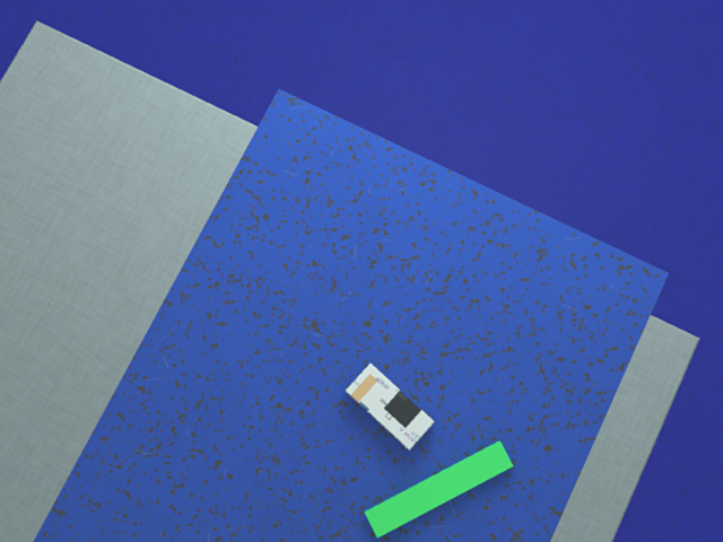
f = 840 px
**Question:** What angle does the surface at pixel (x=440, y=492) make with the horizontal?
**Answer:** 0°

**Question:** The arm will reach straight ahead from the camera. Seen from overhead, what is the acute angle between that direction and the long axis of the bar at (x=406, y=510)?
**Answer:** 65°

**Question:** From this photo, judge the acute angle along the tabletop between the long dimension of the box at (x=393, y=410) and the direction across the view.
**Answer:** 42°

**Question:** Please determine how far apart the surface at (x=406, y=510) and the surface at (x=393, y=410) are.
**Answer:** 0.09 m

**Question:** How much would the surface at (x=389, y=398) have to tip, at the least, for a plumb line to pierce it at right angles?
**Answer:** 0°

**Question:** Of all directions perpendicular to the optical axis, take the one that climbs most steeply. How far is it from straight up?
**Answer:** 80°

